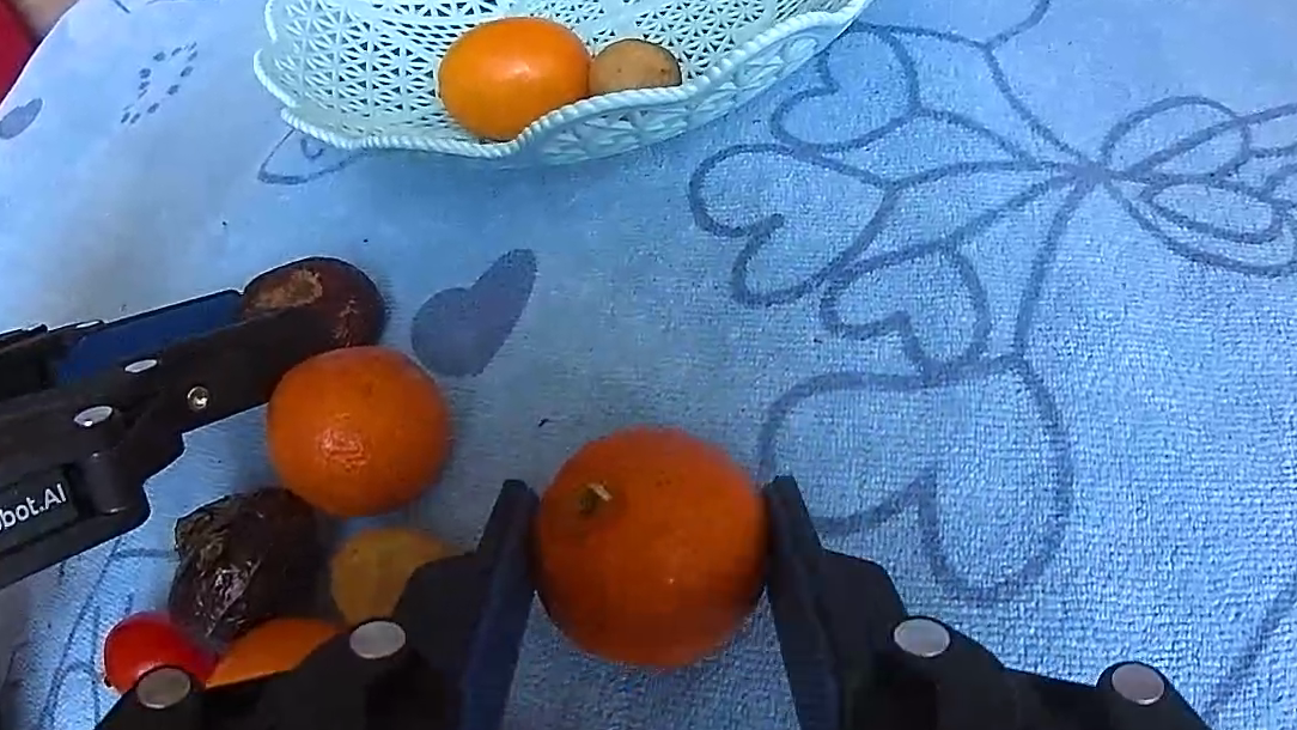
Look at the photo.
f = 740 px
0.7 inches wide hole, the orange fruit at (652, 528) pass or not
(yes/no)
no

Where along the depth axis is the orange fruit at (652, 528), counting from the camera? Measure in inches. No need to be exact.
4 inches

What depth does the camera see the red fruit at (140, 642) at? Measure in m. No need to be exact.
0.12 metres

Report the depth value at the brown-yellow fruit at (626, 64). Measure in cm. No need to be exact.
19 centimetres

